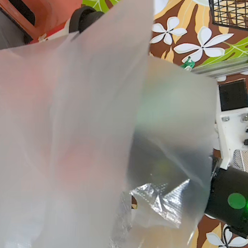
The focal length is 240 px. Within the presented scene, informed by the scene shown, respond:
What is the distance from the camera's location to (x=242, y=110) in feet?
0.931

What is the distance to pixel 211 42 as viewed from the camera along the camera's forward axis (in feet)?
2.494

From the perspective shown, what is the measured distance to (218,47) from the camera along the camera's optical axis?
0.778m

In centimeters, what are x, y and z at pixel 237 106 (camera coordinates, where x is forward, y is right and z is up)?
(28.4, 11.4, 1.5)

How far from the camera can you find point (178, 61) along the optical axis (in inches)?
32.72

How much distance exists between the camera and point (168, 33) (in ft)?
2.362

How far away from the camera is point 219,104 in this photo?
288 millimetres

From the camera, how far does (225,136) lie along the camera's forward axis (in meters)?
0.298

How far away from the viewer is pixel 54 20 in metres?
0.395

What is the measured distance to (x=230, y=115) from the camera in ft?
0.943

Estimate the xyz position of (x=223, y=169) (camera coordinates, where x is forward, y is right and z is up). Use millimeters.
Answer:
(284, 104, -48)
